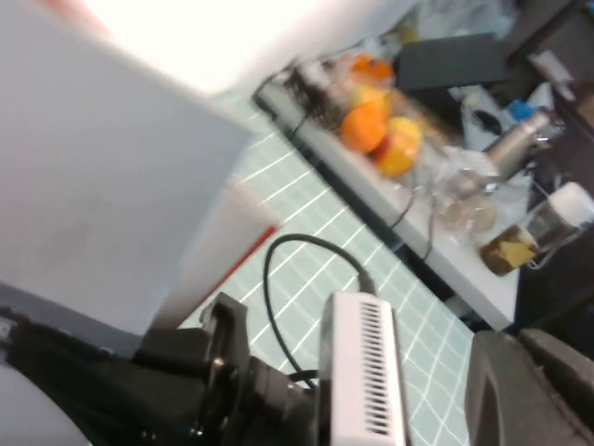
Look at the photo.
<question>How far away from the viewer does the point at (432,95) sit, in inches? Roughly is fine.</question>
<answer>47</answer>
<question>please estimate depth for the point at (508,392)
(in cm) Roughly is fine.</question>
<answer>9</answer>
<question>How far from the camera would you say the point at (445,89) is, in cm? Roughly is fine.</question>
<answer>119</answer>
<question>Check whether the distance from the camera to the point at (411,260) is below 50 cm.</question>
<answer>no</answer>
